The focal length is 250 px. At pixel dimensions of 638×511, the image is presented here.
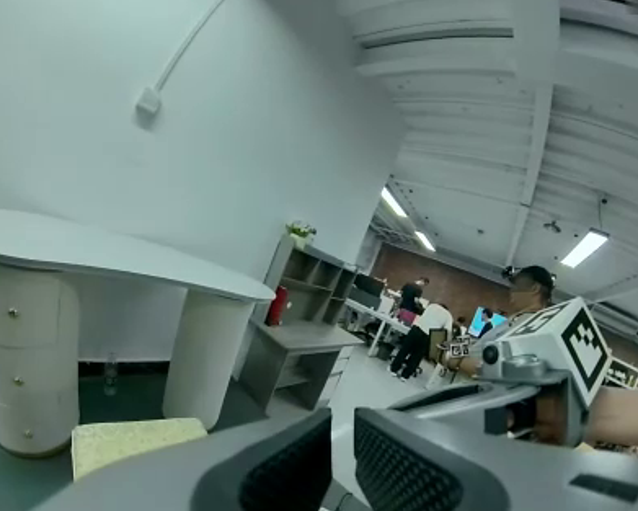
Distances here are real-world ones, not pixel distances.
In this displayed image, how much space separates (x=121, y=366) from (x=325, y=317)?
1602 mm

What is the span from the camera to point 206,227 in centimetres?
127.9

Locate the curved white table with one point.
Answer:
[110, 260]

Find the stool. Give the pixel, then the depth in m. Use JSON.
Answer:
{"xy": [137, 444], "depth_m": 0.414}

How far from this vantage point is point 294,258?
1787 millimetres

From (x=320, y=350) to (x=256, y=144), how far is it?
1374 millimetres

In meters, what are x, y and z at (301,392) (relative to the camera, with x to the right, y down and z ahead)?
(-0.172, 1.189, 1.944)

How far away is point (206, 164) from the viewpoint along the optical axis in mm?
1186

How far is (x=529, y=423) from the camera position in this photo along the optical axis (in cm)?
12.0

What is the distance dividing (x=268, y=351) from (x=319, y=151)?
1395mm

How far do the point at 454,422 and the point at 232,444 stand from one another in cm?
13.0

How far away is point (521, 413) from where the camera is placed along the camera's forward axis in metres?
0.12

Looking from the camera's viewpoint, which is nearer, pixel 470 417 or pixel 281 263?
pixel 470 417

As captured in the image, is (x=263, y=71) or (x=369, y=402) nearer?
(x=263, y=71)

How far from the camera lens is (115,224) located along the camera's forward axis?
94.6cm

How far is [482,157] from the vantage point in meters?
2.12

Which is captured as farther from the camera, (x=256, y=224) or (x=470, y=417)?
(x=256, y=224)

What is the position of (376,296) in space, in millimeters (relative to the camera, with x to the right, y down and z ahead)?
(965, 685, 4038)

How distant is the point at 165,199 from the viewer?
1.09 meters
